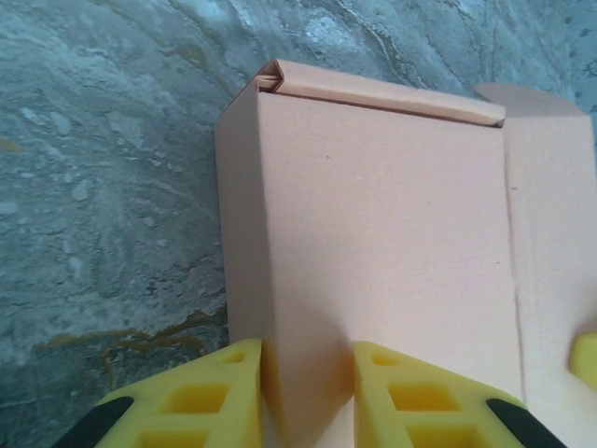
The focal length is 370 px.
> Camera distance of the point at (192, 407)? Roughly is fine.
About 7cm
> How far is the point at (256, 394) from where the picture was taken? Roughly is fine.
About 7cm
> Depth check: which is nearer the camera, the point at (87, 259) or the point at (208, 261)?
The point at (87, 259)
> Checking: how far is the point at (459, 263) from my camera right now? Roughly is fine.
About 12cm
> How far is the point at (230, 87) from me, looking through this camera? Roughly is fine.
About 12cm
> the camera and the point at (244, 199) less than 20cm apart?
Yes
